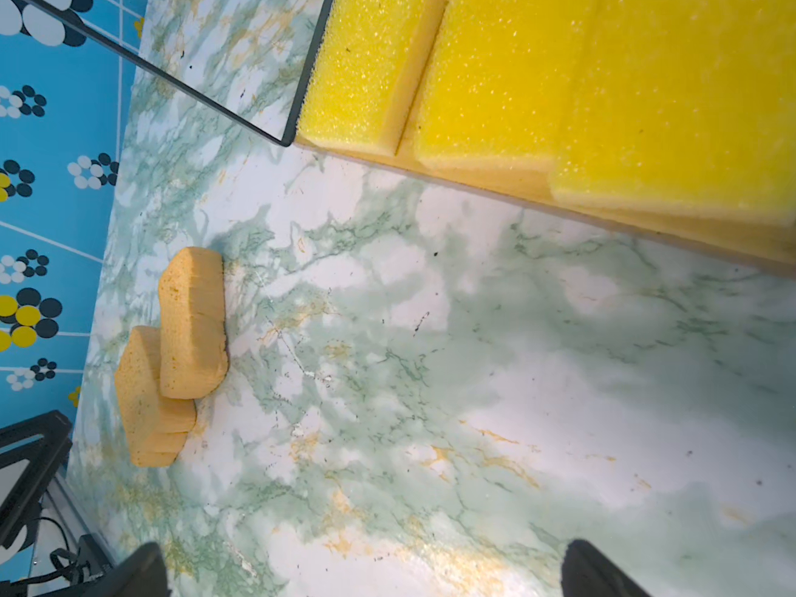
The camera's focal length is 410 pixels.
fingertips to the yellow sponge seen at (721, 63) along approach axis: 77 mm
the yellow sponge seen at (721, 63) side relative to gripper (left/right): right
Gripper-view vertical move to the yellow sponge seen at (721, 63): up
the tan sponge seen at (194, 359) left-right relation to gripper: left
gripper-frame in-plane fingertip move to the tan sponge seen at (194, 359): left: 126 mm and down: 71 mm
